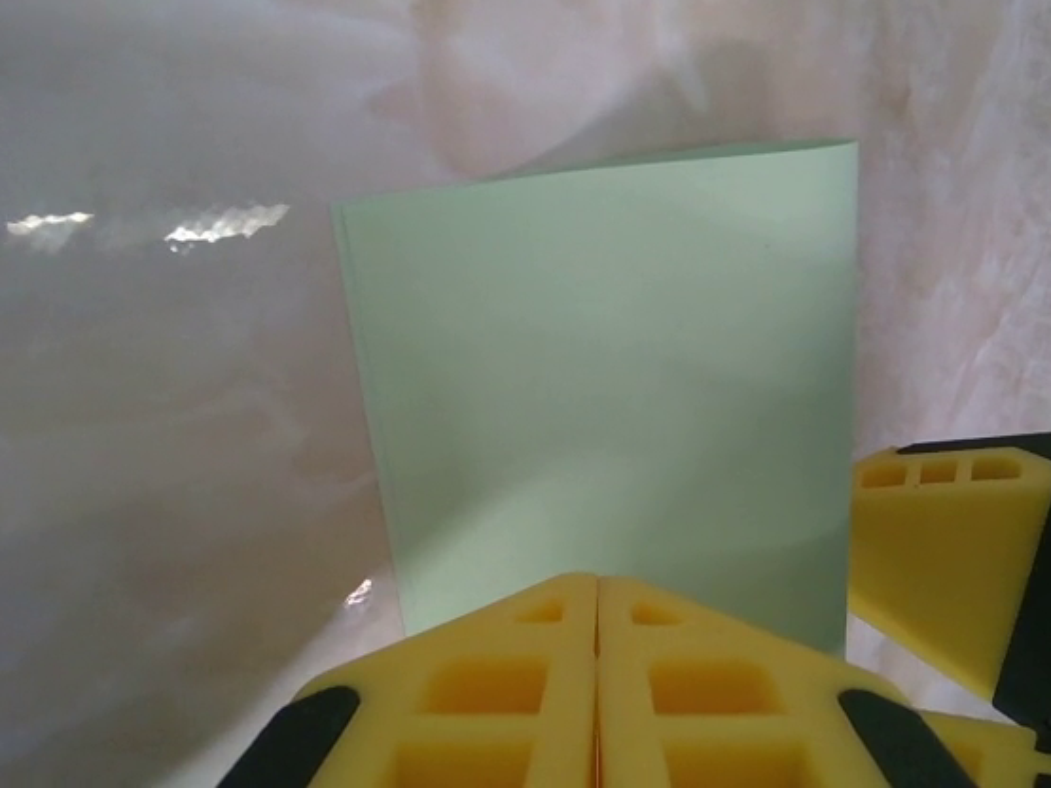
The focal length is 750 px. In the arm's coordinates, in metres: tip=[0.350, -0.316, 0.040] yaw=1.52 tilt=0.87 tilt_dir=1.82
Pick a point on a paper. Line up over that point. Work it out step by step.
Paper: at (606, 353)
Going straight down, the gripper lands at: (514, 567)
Error right in the image ≈ 0.012 m
Error up in the image ≈ 0.030 m
Image right, in the arm's axes = (cos(yaw), sin(yaw)) = (cos(1.52), sin(1.52)) = (0.051, 0.999)
Image up, in the arm's axes = (-sin(yaw), cos(yaw)) = (-0.999, 0.051)
Move = error right × image right + error up × image up = 0.012 × (0.051, 0.999) + 0.030 × (-0.999, 0.051) = (-0.029, 0.014) m
Target = tip + move = (0.350, -0.316) + (-0.029, 0.014) = (0.321, -0.302) m
Distance to move = √((-0.029)² + 0.014²) = 0.032 m
Lined up already (within 0.02 m)? 0.032 ≥ 0.02, so no
